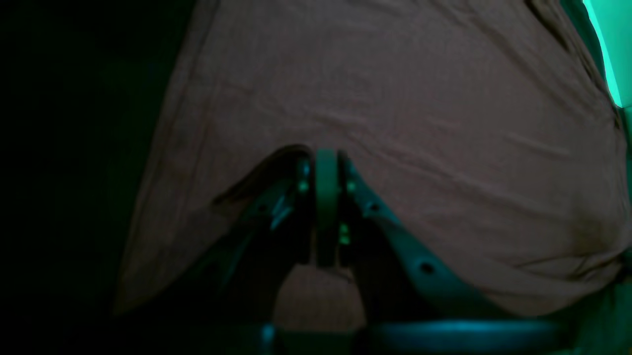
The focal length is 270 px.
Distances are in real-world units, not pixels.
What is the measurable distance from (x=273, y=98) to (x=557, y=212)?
378mm

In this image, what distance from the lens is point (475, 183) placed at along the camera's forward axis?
11.38 inches

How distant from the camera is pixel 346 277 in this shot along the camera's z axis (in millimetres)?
212

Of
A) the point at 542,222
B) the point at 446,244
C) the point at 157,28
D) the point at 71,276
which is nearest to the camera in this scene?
the point at 71,276

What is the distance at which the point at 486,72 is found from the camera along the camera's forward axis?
1.086 feet

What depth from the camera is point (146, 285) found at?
0.527 feet

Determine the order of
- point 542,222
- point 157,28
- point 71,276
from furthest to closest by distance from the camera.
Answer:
point 542,222, point 157,28, point 71,276

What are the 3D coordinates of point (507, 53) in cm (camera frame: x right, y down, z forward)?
(24.9, -17.0, 35.5)

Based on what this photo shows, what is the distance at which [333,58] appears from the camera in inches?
9.55

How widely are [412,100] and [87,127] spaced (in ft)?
0.88

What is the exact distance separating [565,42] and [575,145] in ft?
0.54

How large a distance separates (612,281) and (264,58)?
0.53 meters

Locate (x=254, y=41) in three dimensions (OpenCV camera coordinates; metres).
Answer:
(-0.054, -0.113, 0.216)

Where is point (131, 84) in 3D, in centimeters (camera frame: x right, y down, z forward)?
(-12.6, -6.5, 17.8)

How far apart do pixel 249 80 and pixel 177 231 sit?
0.12 metres

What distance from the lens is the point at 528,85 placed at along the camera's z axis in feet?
1.19

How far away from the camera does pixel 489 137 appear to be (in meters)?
0.31

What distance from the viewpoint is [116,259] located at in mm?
158

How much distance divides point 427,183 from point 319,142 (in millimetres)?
118

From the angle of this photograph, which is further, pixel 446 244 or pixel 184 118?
pixel 446 244

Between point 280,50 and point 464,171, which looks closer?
point 280,50

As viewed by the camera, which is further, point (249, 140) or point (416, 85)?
point (416, 85)

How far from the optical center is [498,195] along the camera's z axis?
0.987 ft
